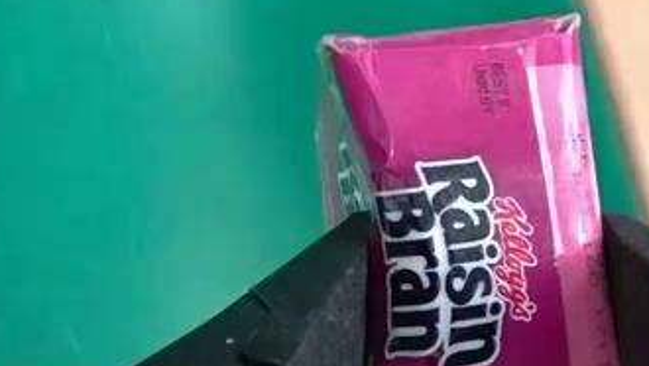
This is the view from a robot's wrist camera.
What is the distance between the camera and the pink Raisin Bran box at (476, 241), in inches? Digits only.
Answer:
3.6
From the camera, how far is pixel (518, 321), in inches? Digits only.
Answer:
3.6
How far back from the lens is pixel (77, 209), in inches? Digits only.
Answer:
14.1
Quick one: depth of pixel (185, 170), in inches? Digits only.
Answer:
14.2
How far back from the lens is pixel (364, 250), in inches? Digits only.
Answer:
3.6
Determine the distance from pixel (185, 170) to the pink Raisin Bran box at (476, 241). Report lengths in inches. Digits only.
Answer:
11.2
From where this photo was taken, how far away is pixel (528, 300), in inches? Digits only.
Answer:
3.6
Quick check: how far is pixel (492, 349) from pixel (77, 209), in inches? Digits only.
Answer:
12.0
